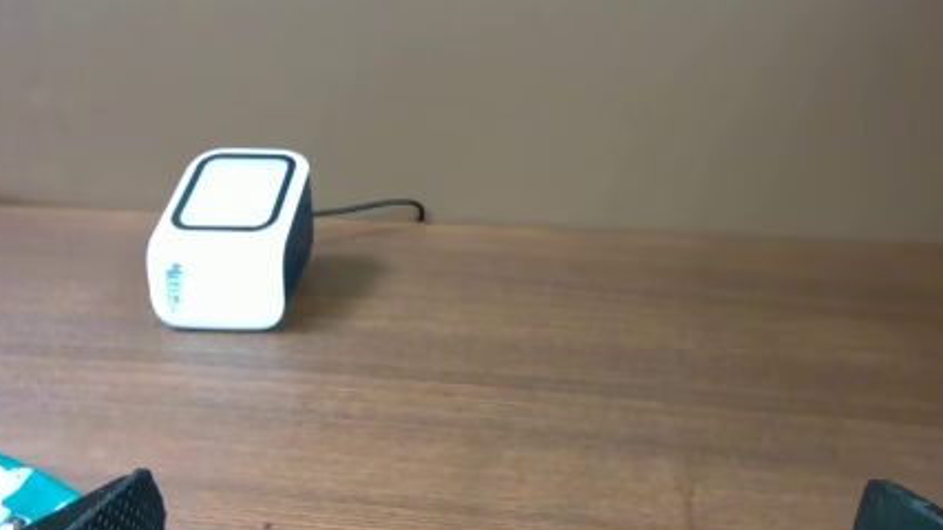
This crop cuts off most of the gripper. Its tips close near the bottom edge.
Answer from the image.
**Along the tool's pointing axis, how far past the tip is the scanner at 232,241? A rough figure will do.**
The scanner at 232,241: 35 centimeters.

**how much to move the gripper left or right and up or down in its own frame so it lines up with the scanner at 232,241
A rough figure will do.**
The gripper should go 18 centimeters to the left and 12 centimeters down.

